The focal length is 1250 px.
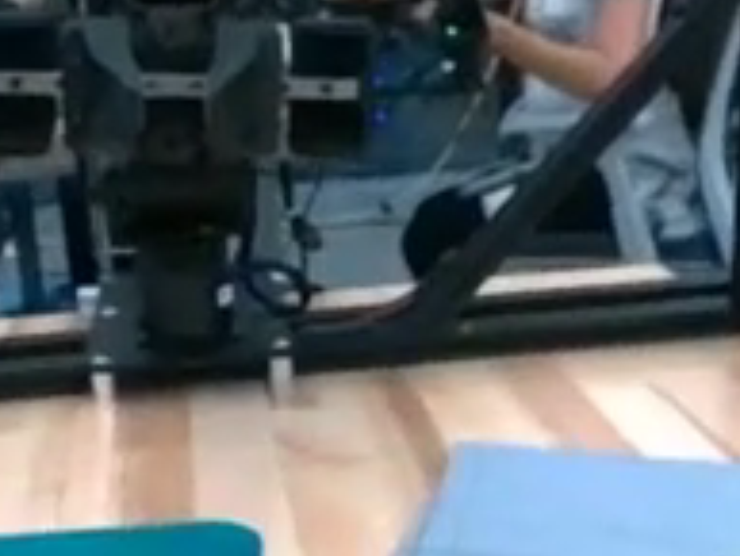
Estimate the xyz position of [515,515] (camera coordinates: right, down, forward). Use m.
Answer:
(0.063, 0.106, 0.551)

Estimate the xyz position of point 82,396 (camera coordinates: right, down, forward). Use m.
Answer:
(-0.175, 0.072, 0.738)

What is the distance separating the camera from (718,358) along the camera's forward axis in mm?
764

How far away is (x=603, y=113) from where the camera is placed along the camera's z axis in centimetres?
76.4

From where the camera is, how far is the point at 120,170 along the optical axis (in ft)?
2.285

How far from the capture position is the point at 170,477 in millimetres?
616

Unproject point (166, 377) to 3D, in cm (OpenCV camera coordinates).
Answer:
(-12.5, 6.1, 75.0)

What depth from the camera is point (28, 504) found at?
58.8 cm

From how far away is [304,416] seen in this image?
697 mm

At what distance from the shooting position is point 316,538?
21.40 inches

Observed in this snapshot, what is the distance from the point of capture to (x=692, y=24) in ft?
2.516

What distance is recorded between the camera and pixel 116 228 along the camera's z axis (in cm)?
73.1
